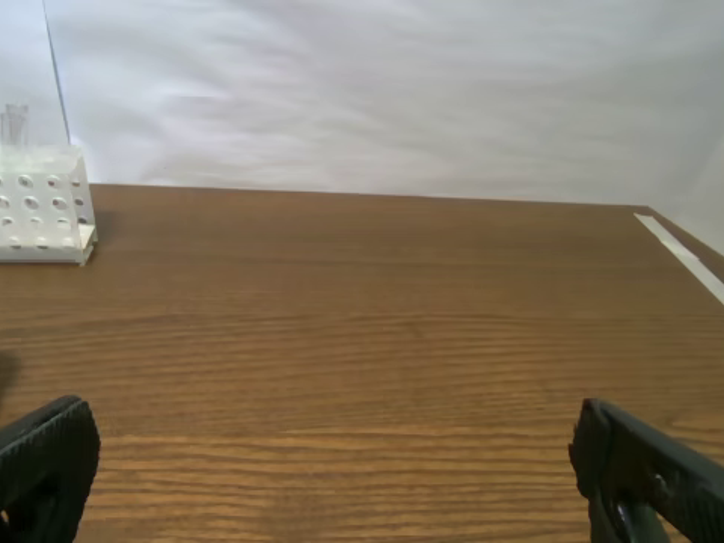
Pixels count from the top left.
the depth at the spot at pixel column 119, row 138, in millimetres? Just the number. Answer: 559
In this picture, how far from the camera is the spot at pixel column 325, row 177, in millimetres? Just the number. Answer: 627
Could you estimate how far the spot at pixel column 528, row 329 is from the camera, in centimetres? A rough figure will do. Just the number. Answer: 44
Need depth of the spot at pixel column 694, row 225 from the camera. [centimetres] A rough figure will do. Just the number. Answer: 76
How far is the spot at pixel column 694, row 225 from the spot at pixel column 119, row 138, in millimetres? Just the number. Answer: 806
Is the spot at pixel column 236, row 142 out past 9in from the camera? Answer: Yes.
